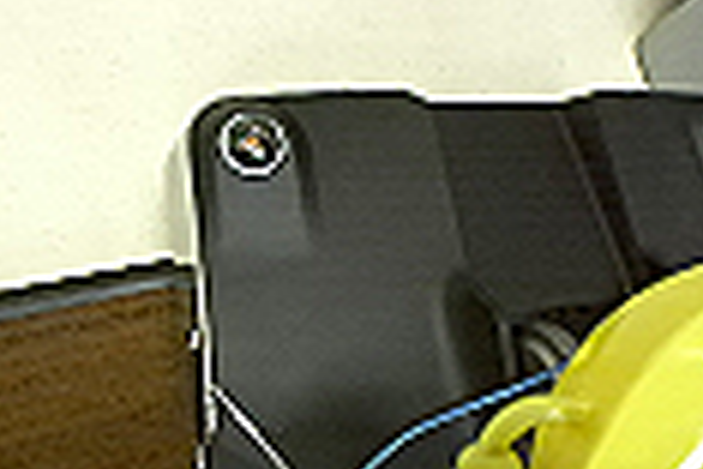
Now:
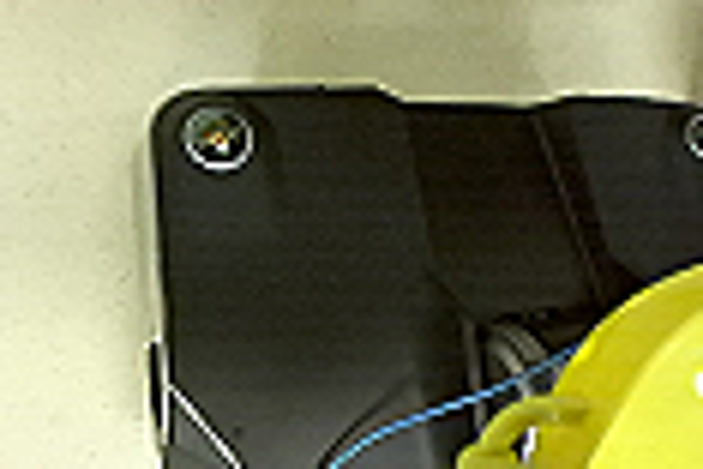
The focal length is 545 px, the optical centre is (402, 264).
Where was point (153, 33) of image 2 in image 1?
[179, 41]
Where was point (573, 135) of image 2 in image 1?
[600, 131]
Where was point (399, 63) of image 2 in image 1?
[420, 62]
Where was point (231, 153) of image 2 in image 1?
[266, 158]
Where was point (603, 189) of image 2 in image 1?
[632, 184]
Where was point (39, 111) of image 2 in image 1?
[72, 121]
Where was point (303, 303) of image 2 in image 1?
[340, 304]
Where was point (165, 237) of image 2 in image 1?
[205, 242]
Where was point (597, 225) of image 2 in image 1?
[627, 220]
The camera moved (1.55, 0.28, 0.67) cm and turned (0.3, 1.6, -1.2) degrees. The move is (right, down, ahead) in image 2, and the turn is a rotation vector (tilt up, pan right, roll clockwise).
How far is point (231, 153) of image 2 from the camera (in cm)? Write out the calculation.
In image 1: (266, 158)
Lens distortion: small
Without the rotation = (266, 158) rotated by (-0.3, -1.6, 1.2) degrees = (252, 157)
Shift in x = 252 - 231 = 21 px
Pixels from centre = 252 - 402 = -150 px
Depth = (focal length * move right - pixels from centre * move ahead) / shift = (545 * 1.55 - (-150) * 0.67) / 21 = (844.75 - (-100.5)) / 21 = 945.25 / 21 = 45.0 cm
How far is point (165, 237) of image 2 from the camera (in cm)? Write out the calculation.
In image 1: (205, 242)
Lens distortion: small
Without the rotation = (205, 242) rotated by (-0.3, -1.6, 1.2) degrees = (188, 240)
Shift in x = 188 - 165 = 23 px
Pixels from centre = 188 - 402 = -214 px
Depth = (focal length * move right - pixels from centre * move ahead) / shift = (545 * 1.55 - (-214) * 0.67) / 23 = (844.75 - (-143.38)) / 23 = 988.13 / 23 = 43.0 cm
